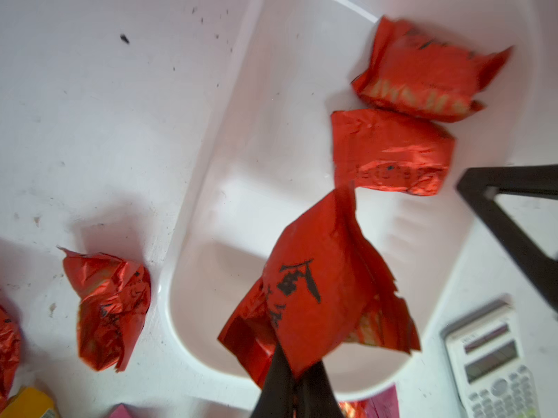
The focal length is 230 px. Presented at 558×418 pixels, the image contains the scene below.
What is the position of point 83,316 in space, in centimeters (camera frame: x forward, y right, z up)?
(14.1, -11.1, -5.7)

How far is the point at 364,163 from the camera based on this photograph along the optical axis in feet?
0.522

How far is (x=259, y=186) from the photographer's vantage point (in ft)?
0.591

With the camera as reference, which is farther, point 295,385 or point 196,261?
point 196,261

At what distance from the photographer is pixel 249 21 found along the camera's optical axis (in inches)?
6.38

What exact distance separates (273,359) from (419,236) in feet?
0.592

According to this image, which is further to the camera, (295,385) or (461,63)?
(461,63)

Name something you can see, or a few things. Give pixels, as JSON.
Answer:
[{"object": "red tea bag", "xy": [319, 283]}]

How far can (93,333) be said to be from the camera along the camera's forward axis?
15.2 centimetres

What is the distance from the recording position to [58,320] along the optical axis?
0.185m

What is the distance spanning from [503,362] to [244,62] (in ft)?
1.138

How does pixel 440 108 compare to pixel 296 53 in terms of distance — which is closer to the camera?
pixel 440 108

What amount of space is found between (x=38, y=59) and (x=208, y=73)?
0.103 meters

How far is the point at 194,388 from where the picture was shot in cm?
20.6

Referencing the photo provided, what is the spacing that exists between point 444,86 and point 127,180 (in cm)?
21.9

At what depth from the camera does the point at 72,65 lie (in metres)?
0.158

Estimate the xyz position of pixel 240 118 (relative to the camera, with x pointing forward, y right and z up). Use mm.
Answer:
(172, -27, 61)

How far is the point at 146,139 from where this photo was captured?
0.169 metres
